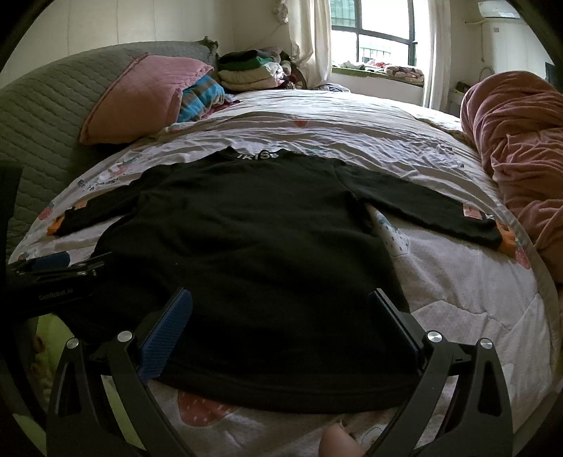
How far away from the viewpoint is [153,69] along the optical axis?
66.7 centimetres

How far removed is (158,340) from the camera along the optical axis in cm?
7.1

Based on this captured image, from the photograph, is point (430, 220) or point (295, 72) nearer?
point (430, 220)

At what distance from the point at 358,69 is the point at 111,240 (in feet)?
10.039

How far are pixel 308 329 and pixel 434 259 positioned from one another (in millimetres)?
188

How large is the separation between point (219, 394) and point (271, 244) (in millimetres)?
174

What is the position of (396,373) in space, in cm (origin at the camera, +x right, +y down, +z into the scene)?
(10.0, 12.1, 13.4)

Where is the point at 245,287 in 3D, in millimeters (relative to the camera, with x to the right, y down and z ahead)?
(-35, 57, 212)

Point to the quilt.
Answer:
[457,288]

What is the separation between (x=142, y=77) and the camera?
62.5cm

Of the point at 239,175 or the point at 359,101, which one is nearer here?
the point at 239,175

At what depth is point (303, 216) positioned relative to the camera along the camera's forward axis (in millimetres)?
309

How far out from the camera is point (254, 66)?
145.4 cm

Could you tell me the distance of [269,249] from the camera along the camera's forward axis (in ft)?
0.815

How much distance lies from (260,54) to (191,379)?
6.904 feet

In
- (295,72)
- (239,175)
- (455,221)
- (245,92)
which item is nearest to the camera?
(455,221)

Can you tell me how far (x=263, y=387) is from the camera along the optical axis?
0.137m

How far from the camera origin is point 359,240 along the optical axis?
0.255m
